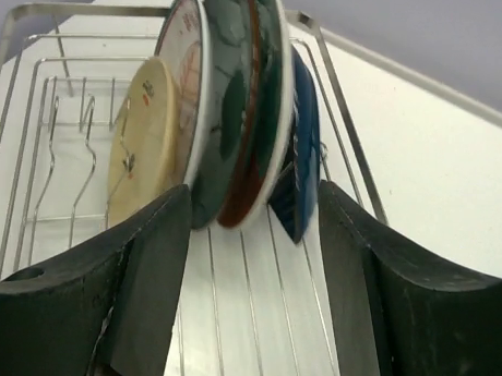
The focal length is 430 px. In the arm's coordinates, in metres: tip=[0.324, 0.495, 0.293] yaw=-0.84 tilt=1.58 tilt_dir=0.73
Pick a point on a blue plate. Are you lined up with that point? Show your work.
Blue plate: pixel (293, 201)
Going straight down, the gripper lands at: (211, 367)
Gap right in the image ≈ 0.048 m
Gap up in the image ≈ 0.094 m
Image right, in the arm's axes = (cos(yaw), sin(yaw)) = (cos(-0.84), sin(-0.84)) = (0.667, -0.745)
Image up, in the arm's axes = (-sin(yaw), cos(yaw)) = (0.745, 0.667)
Move = gap right × image right + gap up × image up = 0.048 × (0.667, -0.745) + 0.094 × (0.745, 0.667) = (0.102, 0.027) m
New position = tip + move = (0.324, 0.495) + (0.102, 0.027) = (0.426, 0.522) m
Length of the move = √(0.102² + 0.027²) = 0.106 m
Lined up (within 0.02 m)? 0.106 ≥ 0.02, so no
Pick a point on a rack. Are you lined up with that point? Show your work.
Rack: pixel (253, 330)
Going straight down, the gripper lands at: (211, 367)
Gap right in the image ≈ 0.033 m
Gap up in the image ≈ 0.029 m
Image right, in the arm's axes = (cos(yaw), sin(yaw)) = (cos(-0.84), sin(-0.84)) = (0.667, -0.745)
Image up, in the arm's axes = (-sin(yaw), cos(yaw)) = (0.745, 0.667)
Move = gap right × image right + gap up × image up = 0.033 × (0.667, -0.745) + 0.029 × (0.745, 0.667) = (0.044, -0.005) m
New position = tip + move = (0.324, 0.495) + (0.044, -0.005) = (0.368, 0.490) m
Length of the move = √(0.044² + (-0.005)²) = 0.044 m
Lined up (within 0.02 m)? 0.044 ≥ 0.02, so no
